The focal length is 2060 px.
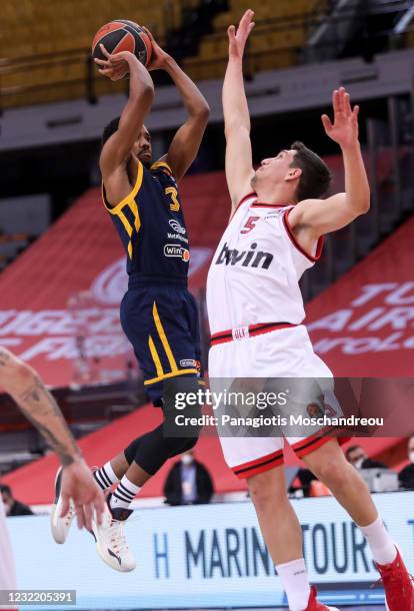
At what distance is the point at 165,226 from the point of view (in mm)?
11159

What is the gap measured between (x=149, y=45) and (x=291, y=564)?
366 cm

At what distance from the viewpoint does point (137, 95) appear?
10784 mm

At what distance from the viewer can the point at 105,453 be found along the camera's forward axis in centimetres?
2589

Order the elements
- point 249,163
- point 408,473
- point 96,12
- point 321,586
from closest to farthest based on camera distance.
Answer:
point 249,163
point 321,586
point 408,473
point 96,12

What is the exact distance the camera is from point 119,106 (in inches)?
1425

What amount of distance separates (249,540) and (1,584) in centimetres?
687

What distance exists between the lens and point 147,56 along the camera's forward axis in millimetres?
11872

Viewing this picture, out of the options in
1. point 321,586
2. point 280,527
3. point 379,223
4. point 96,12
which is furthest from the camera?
point 96,12

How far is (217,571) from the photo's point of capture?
14.2m

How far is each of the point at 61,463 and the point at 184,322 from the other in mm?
4151

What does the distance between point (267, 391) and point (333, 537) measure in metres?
4.20

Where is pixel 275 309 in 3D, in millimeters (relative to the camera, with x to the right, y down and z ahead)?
(333, 22, 10049)

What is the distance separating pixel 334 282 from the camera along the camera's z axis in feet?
99.9

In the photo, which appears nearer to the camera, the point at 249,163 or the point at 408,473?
the point at 249,163

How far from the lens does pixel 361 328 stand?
1100 inches

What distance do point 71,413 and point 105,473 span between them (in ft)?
57.3

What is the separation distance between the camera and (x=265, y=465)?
9.64m

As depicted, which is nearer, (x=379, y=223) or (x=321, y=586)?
(x=321, y=586)

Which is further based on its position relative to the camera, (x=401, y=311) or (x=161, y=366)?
(x=401, y=311)

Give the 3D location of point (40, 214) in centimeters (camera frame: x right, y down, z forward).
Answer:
(-323, -178, 4011)

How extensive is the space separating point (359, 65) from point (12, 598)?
26193 millimetres

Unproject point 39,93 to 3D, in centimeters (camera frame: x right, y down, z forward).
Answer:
(-315, -399, 3881)
